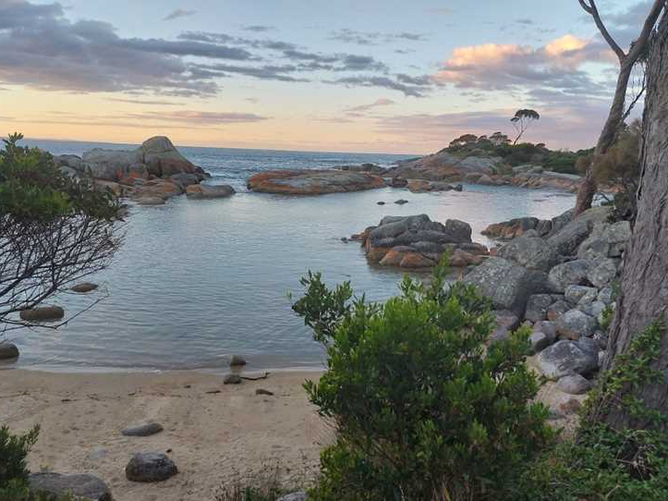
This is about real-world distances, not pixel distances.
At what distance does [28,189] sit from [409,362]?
3.69 meters

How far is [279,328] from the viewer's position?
15371 millimetres

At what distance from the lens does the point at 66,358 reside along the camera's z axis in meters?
12.9

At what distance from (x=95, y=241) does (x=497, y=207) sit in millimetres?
41822

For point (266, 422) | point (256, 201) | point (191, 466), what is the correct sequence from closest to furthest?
1. point (191, 466)
2. point (266, 422)
3. point (256, 201)

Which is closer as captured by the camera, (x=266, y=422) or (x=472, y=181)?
(x=266, y=422)

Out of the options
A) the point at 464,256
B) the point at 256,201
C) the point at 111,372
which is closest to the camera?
the point at 111,372

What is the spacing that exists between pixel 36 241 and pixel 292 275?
1523cm

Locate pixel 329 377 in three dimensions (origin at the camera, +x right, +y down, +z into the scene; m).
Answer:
(-0.03, 0.93, 4.50)

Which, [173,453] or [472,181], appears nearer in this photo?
[173,453]

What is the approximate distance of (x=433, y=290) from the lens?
5.36 meters

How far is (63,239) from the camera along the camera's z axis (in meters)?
6.71

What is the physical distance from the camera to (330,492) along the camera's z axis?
481cm

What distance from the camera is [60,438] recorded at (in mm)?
9358

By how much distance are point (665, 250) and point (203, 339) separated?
10.5 meters

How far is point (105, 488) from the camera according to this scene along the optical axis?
23.0 ft

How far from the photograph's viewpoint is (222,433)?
31.9 feet

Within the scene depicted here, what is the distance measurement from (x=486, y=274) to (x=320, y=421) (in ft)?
24.2

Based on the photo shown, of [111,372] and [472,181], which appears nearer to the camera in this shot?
[111,372]

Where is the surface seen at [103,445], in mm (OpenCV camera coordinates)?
(-3439, 2907, 9165)

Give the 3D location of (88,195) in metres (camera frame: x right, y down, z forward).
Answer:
(-2.59, -0.58, 6.45)

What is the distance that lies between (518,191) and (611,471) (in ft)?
195

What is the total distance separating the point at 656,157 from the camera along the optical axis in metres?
6.39
